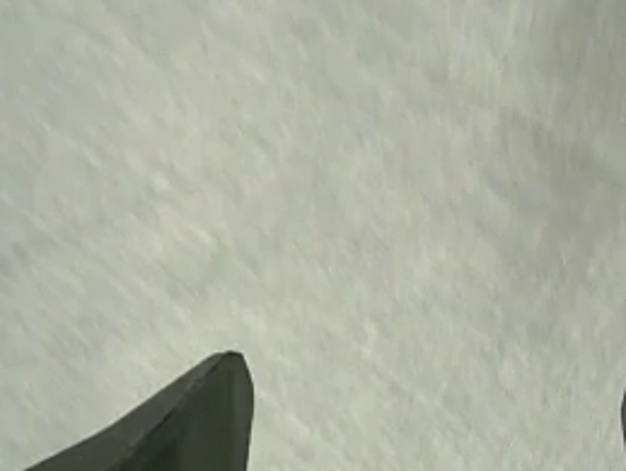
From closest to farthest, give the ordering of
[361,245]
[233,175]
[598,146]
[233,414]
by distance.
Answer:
[233,414]
[598,146]
[361,245]
[233,175]

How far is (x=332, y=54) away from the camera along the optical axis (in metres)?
0.266

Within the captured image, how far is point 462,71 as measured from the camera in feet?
0.796

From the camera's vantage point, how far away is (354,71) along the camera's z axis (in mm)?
263

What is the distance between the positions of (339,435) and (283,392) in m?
0.023

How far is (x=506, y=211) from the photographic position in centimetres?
24.0

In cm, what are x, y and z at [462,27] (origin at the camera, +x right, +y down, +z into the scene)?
(3.9, -5.3, 24.1)

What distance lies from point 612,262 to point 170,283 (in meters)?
0.151

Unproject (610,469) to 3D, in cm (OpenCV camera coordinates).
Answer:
(7.6, 6.0, 23.3)

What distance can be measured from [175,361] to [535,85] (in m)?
0.156

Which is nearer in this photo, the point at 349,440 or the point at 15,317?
the point at 349,440

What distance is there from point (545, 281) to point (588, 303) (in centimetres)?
1.3

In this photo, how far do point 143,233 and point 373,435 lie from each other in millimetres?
104

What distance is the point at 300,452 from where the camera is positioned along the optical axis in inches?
11.61

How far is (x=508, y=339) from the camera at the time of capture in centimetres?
24.5

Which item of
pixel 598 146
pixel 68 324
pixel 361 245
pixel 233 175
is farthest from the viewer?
pixel 68 324

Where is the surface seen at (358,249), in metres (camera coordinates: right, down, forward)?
(0.014, 0.004, 0.270)

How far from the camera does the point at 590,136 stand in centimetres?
22.4

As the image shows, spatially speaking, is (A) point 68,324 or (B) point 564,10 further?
(A) point 68,324

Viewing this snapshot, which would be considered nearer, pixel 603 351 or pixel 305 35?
pixel 603 351

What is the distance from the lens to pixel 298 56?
274 millimetres

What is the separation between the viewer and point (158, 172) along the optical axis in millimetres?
313

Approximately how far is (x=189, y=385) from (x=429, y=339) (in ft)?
0.439
